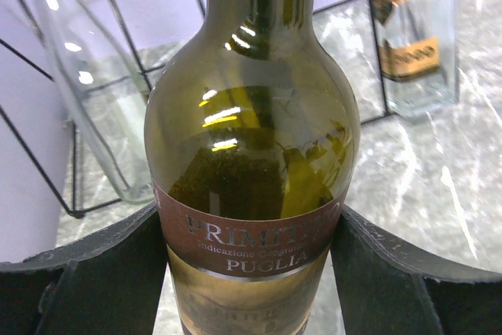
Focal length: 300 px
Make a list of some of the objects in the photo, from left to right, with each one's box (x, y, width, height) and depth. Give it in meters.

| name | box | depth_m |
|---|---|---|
| clear glass bottle | [34, 0, 119, 204] | 0.320 |
| clear glass bottle | [371, 0, 88, 117] | 0.295 |

